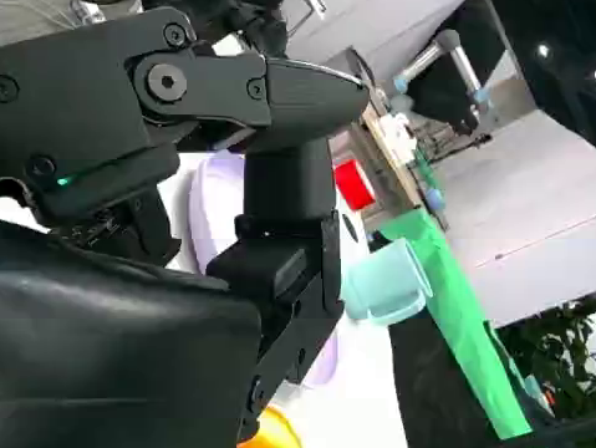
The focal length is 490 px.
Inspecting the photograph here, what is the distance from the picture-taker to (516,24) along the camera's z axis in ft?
13.528

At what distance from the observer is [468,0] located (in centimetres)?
307.7

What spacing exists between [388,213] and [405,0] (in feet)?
5.007

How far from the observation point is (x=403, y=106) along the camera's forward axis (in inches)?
103.51

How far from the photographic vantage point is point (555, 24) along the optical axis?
399.1 centimetres

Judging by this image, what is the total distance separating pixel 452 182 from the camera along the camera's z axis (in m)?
3.094

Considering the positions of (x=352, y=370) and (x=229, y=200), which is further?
(x=352, y=370)

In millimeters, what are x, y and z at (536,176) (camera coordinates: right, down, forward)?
(1335, -272, 2804)

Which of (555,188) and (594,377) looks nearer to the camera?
(555,188)

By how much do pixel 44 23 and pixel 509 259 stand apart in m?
2.314

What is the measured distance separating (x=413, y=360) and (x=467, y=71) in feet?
5.917

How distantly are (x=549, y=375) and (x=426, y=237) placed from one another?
130.12 inches

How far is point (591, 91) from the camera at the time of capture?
4175 mm

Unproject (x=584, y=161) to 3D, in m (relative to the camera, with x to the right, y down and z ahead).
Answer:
(1.546, -0.344, 2.715)

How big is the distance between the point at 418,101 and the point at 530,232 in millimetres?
870

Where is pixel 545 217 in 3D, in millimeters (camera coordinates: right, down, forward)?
(1260, -38, 2565)

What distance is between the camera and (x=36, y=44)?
0.209ft

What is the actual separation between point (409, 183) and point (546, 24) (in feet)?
9.583

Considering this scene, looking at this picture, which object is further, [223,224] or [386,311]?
[386,311]

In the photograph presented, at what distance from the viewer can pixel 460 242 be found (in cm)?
270.4

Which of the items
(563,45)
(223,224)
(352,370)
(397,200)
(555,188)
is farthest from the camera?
(563,45)

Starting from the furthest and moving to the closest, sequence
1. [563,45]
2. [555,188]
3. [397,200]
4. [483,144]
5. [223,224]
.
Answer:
[563,45] → [483,144] → [555,188] → [397,200] → [223,224]

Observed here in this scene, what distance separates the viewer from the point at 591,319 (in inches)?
154.33
